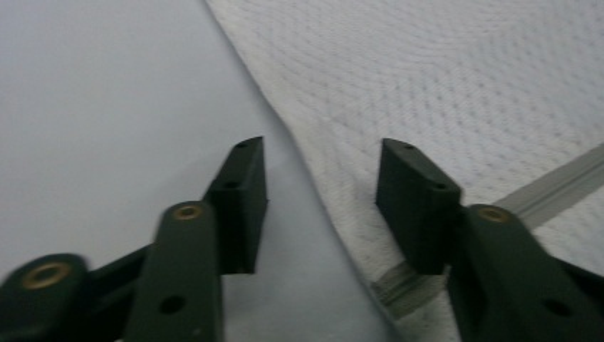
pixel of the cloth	(443, 79)
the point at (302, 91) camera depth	13.2cm.
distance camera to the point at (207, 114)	12.6cm.
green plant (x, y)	Green plant not visible.
